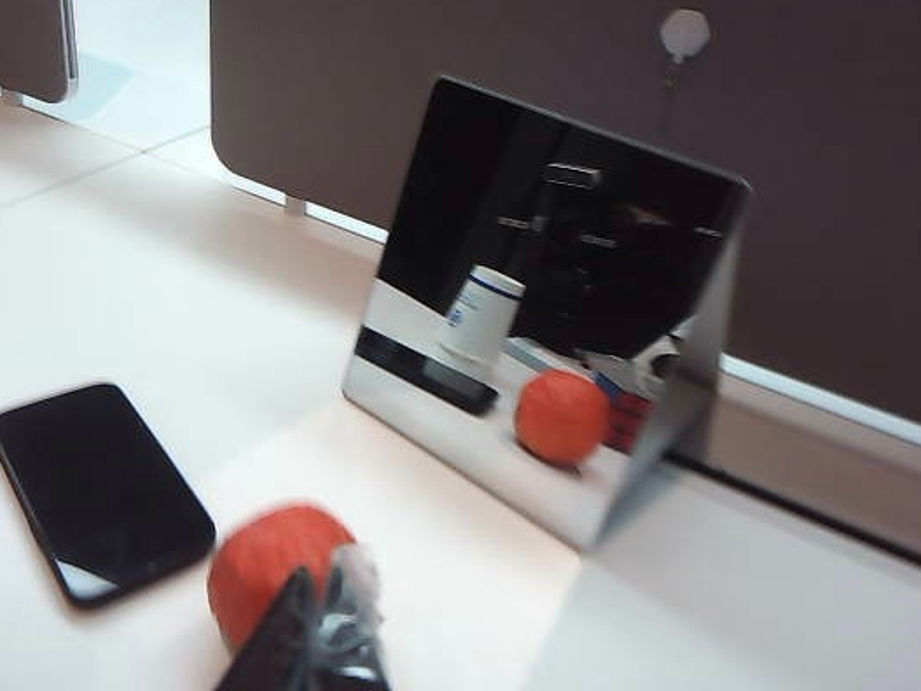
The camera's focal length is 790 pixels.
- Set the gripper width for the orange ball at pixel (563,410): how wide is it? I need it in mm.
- Approximately 54 millimetres.
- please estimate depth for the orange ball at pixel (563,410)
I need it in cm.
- Approximately 45.9 centimetres.
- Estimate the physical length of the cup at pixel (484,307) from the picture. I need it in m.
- Approximately 0.059 metres.
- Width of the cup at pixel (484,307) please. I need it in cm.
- Approximately 3.9 centimetres.
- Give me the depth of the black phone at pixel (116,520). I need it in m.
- Approximately 0.430 metres.
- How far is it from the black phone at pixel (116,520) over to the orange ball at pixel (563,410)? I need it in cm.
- Approximately 25.5 centimetres.
